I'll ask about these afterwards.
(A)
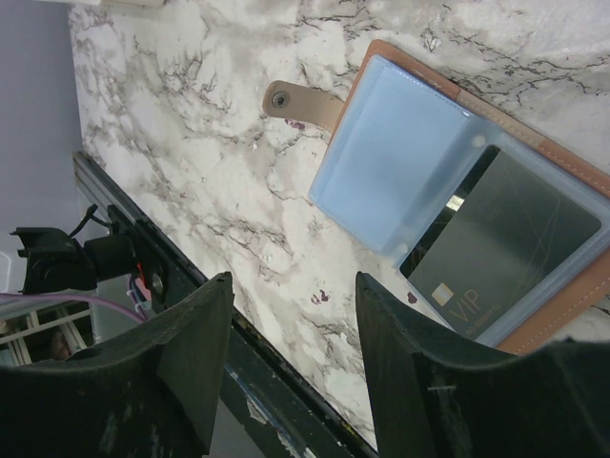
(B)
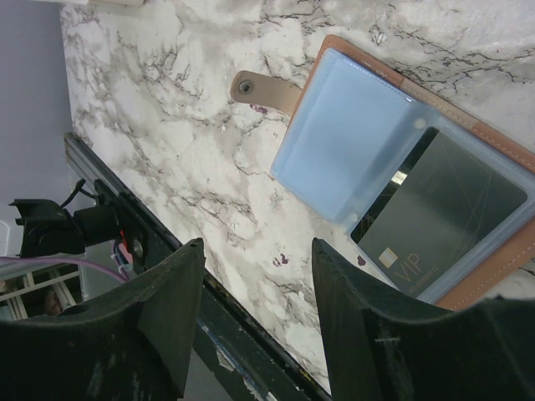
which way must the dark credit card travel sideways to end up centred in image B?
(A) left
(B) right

(A)

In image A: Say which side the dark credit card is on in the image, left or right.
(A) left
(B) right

(B)

